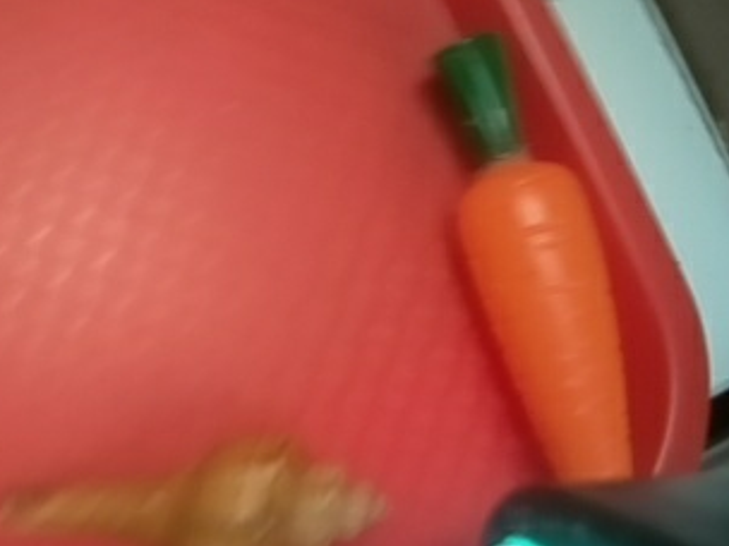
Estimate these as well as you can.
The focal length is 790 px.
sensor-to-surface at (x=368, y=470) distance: 193 mm
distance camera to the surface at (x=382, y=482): 193 mm
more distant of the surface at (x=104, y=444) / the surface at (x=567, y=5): The surface at (x=567, y=5)
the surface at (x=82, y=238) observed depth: 184 mm
